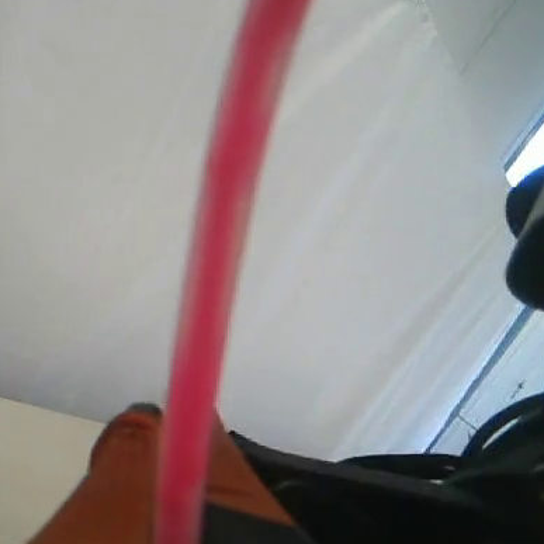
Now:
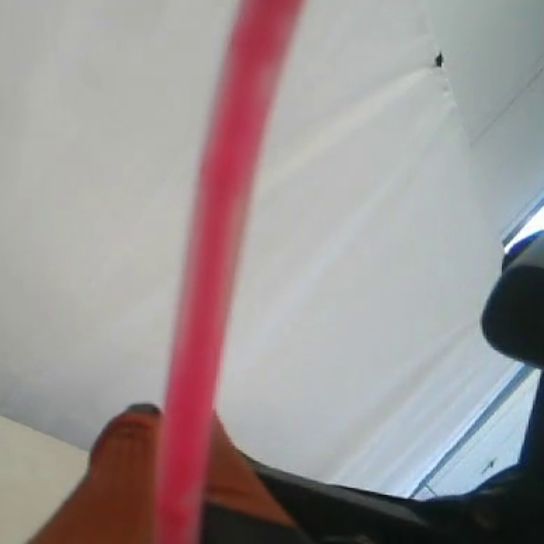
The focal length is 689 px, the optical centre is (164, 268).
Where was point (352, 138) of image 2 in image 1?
[336, 81]
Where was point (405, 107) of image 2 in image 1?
[387, 42]
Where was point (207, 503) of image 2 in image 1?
on the gripper
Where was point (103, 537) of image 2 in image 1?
on the gripper
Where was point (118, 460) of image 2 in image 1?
on the gripper
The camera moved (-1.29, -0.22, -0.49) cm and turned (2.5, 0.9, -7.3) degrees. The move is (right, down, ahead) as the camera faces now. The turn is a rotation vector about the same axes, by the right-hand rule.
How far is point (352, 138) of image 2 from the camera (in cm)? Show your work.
In image 1: (336, 81)
Lens distortion: small
With the camera's turn undone = (336, 81) rotated by (-2.5, -0.9, 7.3) degrees = (343, 136)
Disparity in x = 343 - 352 = -9 px, too small to triangulate
Estimated depth: about 89.2 cm
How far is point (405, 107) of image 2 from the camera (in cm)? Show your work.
In image 1: (387, 42)
Lens distortion: small
With the camera's turn undone = (387, 42) rotated by (-2.5, -0.9, 7.3) degrees = (397, 105)
Disparity in x = 397 - 405 = -8 px, too small to triangulate
Estimated depth: about 92.2 cm
